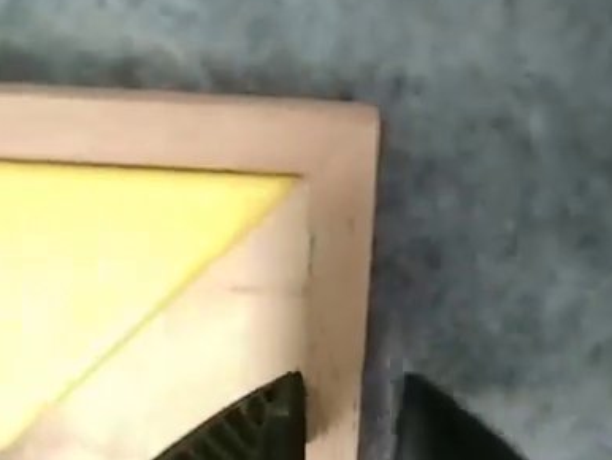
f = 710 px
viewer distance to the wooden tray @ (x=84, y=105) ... 11 centimetres
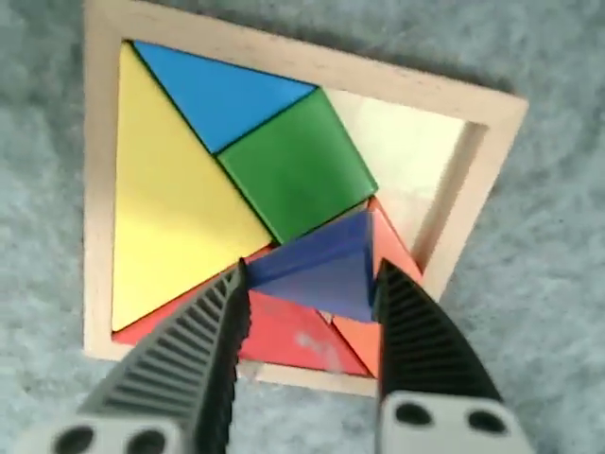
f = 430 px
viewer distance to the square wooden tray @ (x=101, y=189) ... 13 centimetres
